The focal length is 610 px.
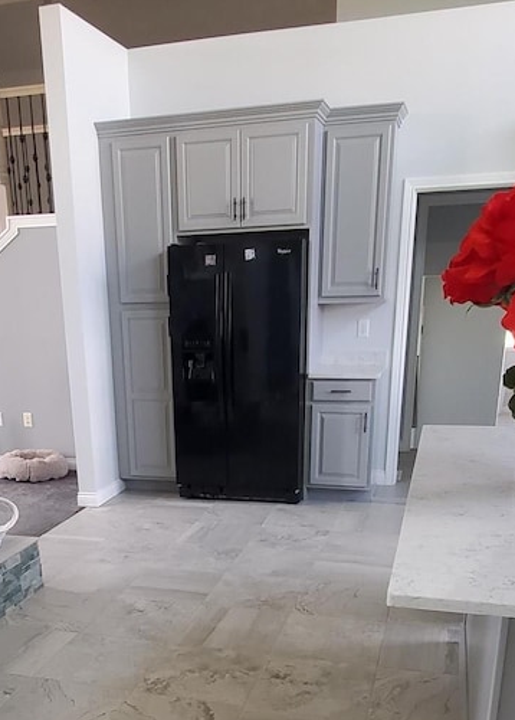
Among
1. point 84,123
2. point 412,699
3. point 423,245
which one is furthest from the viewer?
point 423,245

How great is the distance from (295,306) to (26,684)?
2.26 meters

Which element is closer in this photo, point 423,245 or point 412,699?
point 412,699

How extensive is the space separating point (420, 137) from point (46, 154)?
12.3 ft

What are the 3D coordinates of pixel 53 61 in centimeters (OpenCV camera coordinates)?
(-120, -177, 327)

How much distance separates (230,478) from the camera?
13.1 feet

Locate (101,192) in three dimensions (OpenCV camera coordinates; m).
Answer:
(-1.02, -1.10, 3.77)

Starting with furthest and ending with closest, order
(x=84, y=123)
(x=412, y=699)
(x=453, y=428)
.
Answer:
(x=84, y=123)
(x=412, y=699)
(x=453, y=428)

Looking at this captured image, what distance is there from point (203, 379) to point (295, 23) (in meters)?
4.91

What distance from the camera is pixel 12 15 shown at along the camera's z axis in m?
6.96

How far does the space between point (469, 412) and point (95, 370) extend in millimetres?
2994

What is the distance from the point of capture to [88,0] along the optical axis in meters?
6.84

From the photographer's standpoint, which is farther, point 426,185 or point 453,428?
point 426,185

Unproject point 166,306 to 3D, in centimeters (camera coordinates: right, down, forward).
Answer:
(-60, -36, 389)

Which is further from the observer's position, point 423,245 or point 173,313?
point 423,245

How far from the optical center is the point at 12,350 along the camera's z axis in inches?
180

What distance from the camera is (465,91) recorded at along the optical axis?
369 centimetres

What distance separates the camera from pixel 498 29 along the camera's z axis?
355 cm

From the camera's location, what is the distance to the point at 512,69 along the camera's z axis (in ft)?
11.8

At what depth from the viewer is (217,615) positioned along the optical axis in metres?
2.78

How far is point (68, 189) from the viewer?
3.46 metres

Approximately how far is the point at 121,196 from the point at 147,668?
2.60m

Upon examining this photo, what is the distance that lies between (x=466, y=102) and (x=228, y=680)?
130 inches
